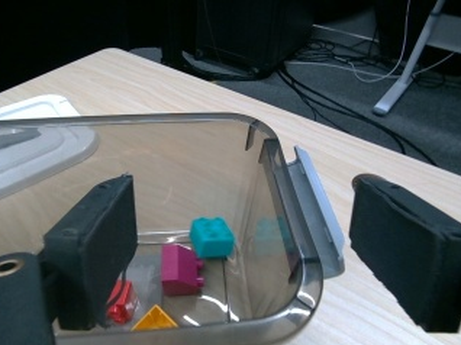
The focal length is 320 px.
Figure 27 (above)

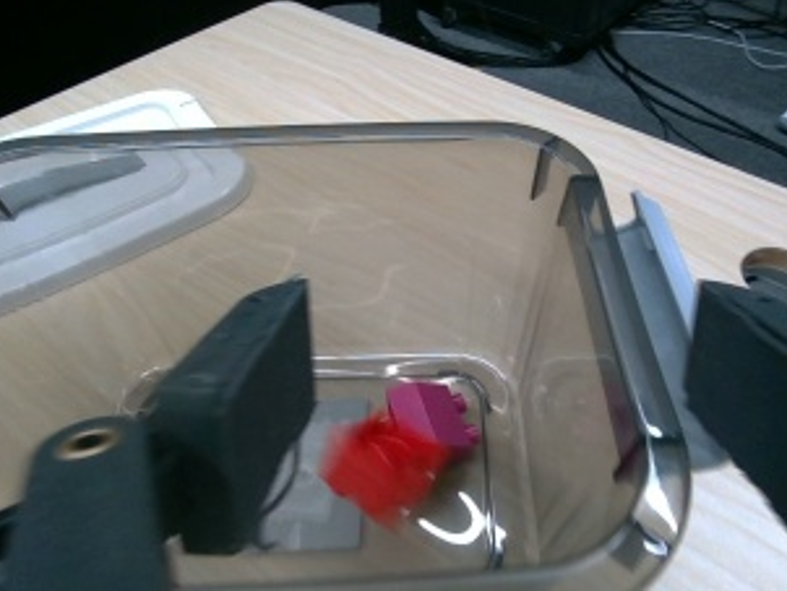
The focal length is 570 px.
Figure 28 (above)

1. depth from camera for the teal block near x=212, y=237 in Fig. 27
11.1 inches
